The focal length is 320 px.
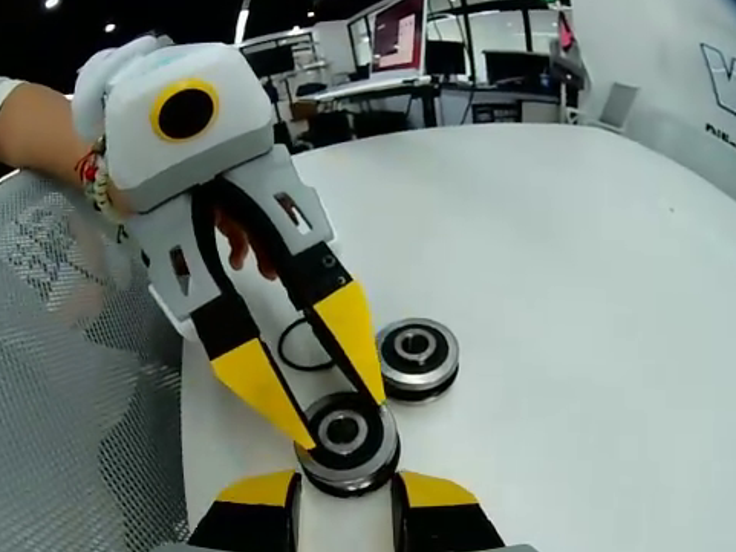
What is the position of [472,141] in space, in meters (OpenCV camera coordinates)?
(0.191, -0.250, 0.537)

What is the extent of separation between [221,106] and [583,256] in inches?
10.50

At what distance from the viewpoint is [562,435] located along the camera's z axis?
11.6 cm

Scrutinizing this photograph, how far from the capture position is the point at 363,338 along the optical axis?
122mm

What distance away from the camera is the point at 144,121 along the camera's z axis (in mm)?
91

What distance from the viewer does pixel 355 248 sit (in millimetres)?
260

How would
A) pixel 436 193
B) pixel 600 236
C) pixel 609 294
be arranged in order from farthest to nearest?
pixel 436 193, pixel 600 236, pixel 609 294

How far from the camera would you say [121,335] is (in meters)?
0.178

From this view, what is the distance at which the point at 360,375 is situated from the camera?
118mm

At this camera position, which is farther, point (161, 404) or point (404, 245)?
point (404, 245)

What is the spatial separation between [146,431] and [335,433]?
0.123m

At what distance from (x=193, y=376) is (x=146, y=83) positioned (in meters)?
0.160

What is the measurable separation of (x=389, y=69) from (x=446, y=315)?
798 millimetres

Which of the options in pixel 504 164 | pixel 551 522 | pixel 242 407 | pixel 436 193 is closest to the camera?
pixel 551 522

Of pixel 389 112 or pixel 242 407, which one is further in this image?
pixel 389 112

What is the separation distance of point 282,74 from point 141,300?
379.6 cm

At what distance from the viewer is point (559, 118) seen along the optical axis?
1.896m

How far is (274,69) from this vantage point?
2.969 m

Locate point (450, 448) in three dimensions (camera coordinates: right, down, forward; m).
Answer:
(0.037, 0.073, 0.121)

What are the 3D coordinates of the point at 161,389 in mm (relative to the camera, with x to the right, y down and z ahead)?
(-136, 71, 172)

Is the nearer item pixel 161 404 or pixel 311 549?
pixel 311 549

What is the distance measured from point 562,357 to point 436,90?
2.518ft

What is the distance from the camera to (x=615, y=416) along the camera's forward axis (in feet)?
0.380
